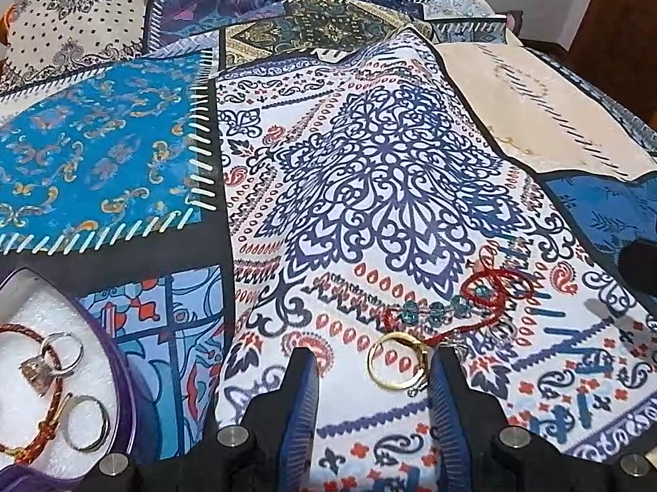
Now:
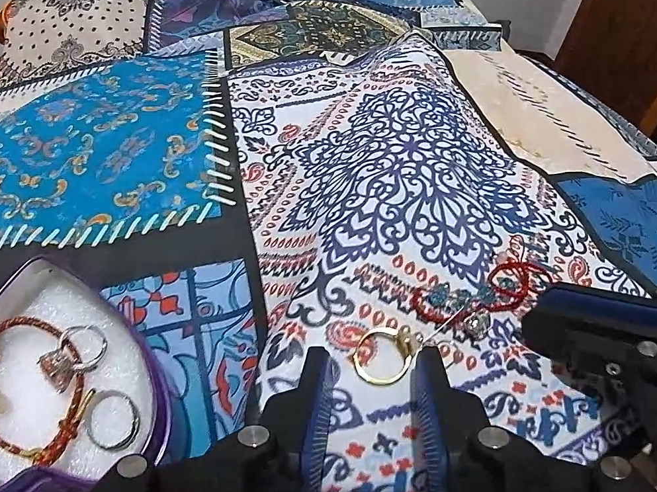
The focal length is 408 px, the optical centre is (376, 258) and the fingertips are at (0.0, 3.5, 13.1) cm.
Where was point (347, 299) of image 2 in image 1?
[305, 309]
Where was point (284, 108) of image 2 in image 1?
[270, 109]
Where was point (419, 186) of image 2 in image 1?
[389, 190]
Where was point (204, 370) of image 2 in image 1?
[176, 376]
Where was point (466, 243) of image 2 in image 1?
[435, 250]
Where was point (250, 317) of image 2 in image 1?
[221, 323]
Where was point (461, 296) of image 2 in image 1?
[426, 306]
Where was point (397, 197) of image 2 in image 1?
[365, 202]
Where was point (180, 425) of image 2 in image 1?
[151, 429]
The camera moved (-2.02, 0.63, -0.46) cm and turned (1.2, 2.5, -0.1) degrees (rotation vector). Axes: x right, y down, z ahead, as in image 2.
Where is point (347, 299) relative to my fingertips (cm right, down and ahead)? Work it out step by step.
Same point in image 1: (305, 309)
Lens distortion: small
Corrected for the turn = (305, 309) rotated by (-1.2, -2.5, 0.1) degrees = (286, 318)
Disparity in x = 286 − 347 = -61 px
Pixels from centre = 286 − 376 = -90 px
Depth = (focal length × move right − pixels from centre × move ahead) ÷ disparity = (408 × (-2.02) − (-90) × (-0.46)) ÷ (-61) = (-824.16 − 41.4) ÷ (-61) = -865.56 ÷ (-61) = 14.2 cm
Right of the camera = (x − centre x) × depth ÷ focal length = (347 − 376) × 14.2 ÷ 408 = -1.0 cm
Down from the camera = (y − centre y) × depth ÷ focal length = (299 − 258) × 14.2 ÷ 408 = 1.4 cm
From the fingertips = (right, down, depth) − fingertips = (-1.0, 1.4, 14.2) − (0.0, 3.5, 13.1) = (-1.0, -2.1, 1.1) cm
Between the fingers? no
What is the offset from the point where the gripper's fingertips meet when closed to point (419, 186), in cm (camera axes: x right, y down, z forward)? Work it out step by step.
Same point in image 1: (389, 190)
Lens distortion: small
Corrected for the turn = (389, 190) rotated by (-1.2, -2.5, 0.1) degrees = (371, 199)
Disparity in x = 371 − 419 = -48 px
Pixels from centre = 371 − 376 = -5 px
Depth = (focal length × move right − pixels from centre × move ahead) ÷ disparity = (408 × (-2.02) − (-5) × (-0.46)) ÷ (-48) = (-824.16 − 2.3) ÷ (-48) = -826.46 ÷ (-48) = 17.2 cm
Right of the camera = (x − centre x) × depth ÷ focal length = (419 − 376) × 17.2 ÷ 408 = 1.8 cm
Down from the camera = (y − centre y) × depth ÷ focal length = (186 − 258) × 17.2 ÷ 408 = -3.0 cm
From the fingertips = (right, down, depth) − fingertips = (1.8, -3.0, 17.2) − (0.0, 3.5, 13.1) = (1.8, -6.5, 4.1) cm
Between the fingers? no
